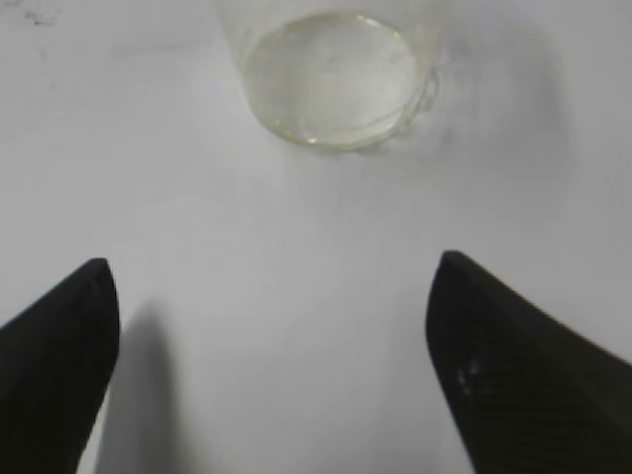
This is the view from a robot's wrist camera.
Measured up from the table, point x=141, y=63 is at 0 cm.
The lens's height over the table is 12 cm.
